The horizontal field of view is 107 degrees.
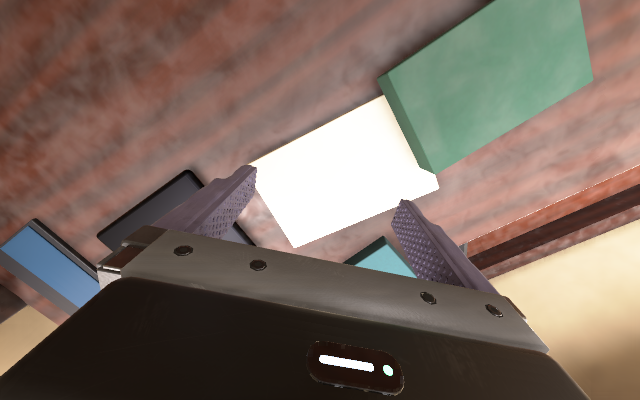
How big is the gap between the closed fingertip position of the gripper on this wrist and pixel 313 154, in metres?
0.13

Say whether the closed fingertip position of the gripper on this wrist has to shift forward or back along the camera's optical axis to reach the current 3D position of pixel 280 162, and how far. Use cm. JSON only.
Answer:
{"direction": "forward", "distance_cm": 12.1}

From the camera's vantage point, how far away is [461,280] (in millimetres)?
102

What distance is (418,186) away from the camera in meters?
0.31

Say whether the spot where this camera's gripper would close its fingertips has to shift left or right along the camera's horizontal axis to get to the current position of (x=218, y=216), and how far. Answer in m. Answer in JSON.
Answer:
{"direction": "left", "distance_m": 0.055}

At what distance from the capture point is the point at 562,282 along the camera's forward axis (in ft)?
3.46

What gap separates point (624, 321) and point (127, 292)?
144.3 centimetres

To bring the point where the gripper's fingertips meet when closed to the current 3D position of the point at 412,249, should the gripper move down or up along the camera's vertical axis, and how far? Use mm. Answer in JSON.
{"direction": "down", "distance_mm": 33}

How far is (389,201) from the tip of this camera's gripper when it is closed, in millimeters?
164

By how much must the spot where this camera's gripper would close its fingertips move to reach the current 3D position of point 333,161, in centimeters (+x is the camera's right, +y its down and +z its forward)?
(1.2, -4.7, 11.8)

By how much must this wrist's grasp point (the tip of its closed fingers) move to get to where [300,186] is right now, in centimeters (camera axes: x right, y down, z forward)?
(-3.1, -1.6, 13.3)

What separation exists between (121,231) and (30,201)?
0.478 feet

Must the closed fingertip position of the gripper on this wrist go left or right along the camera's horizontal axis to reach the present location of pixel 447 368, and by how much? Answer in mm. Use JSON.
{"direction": "right", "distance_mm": 22}

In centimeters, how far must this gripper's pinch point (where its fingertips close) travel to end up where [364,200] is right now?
14.9

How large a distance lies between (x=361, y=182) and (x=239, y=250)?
258mm

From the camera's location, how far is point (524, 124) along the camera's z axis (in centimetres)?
29.7

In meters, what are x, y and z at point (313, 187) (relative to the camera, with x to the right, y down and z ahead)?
(-0.009, -0.017, 0.319)

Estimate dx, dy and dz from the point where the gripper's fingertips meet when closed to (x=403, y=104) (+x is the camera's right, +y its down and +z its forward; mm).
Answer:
(78, -93, 52)

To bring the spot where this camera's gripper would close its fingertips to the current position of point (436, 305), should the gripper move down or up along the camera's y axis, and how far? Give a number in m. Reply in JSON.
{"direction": "down", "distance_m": 0.032}

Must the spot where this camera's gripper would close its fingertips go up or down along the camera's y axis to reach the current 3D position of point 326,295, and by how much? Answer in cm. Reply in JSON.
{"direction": "down", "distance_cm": 2.7}
